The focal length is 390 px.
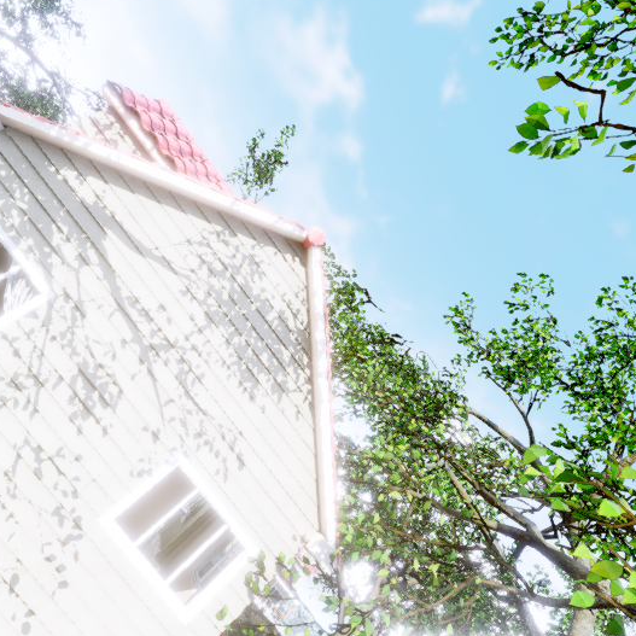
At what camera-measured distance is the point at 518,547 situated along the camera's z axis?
14.3 metres

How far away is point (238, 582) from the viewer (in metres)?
5.77

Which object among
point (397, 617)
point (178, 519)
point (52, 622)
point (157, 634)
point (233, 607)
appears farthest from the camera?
point (178, 519)

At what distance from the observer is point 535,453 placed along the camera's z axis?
2.65m

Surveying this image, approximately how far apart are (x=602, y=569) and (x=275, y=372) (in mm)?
5184

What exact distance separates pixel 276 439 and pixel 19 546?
3775mm

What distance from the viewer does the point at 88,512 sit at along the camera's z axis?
5.18m

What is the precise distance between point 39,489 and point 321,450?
4145 mm

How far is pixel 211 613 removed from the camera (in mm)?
5551

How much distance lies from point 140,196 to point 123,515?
6.54 metres

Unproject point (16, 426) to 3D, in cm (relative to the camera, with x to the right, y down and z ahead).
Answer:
(-419, 150, 503)

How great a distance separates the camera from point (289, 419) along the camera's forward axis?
652 cm

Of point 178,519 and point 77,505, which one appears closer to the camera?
point 77,505

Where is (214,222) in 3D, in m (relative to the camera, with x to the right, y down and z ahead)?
(-1.82, -1.64, 6.62)

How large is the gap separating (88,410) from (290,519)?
3595 mm

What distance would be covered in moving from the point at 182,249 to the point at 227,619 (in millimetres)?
5822

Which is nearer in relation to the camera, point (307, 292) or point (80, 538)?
point (80, 538)

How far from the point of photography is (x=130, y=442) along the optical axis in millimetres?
5542

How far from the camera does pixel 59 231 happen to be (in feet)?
18.6

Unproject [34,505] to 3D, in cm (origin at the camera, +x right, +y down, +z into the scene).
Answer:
(-389, 255, 494)

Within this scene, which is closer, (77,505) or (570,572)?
(77,505)

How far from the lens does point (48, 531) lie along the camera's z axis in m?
4.96

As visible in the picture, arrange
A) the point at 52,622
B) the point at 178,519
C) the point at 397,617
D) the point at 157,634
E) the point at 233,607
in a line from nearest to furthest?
the point at 397,617 < the point at 52,622 < the point at 157,634 < the point at 233,607 < the point at 178,519
